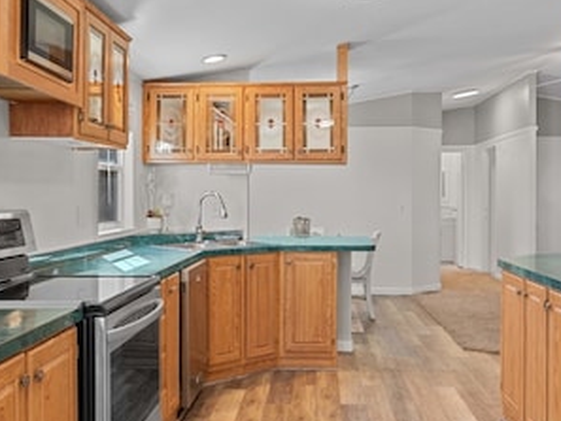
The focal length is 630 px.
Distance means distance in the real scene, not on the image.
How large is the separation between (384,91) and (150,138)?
12.0 feet

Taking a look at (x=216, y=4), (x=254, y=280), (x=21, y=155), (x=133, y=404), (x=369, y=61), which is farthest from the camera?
(x=369, y=61)

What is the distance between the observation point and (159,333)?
293 centimetres

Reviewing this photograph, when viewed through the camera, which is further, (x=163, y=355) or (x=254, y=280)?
(x=254, y=280)

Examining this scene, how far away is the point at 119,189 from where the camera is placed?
4711 millimetres

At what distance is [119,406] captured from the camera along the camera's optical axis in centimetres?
225

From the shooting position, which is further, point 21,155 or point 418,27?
point 418,27

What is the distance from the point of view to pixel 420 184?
8006 millimetres

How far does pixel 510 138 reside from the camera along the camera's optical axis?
8577 millimetres

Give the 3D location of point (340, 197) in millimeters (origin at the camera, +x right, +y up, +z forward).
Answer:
(752, 171, 7896)

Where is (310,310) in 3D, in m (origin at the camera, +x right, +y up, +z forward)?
(0.22, -0.71, 4.56)

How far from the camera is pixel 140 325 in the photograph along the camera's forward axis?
245 cm

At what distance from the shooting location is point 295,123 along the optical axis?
4.97 m

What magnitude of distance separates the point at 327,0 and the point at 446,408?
2.55 m

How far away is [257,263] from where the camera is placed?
4.41 meters

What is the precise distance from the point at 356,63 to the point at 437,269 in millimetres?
3402

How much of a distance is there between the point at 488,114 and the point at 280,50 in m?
5.45

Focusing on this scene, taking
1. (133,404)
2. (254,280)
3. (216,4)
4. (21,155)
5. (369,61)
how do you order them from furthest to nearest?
1. (369,61)
2. (254,280)
3. (216,4)
4. (21,155)
5. (133,404)

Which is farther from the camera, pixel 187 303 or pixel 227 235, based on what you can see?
pixel 227 235

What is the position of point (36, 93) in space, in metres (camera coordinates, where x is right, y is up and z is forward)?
(-0.98, 0.47, 2.52)

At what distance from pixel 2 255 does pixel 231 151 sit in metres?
2.54

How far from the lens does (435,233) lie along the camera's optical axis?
812 cm

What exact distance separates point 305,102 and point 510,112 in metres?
4.64
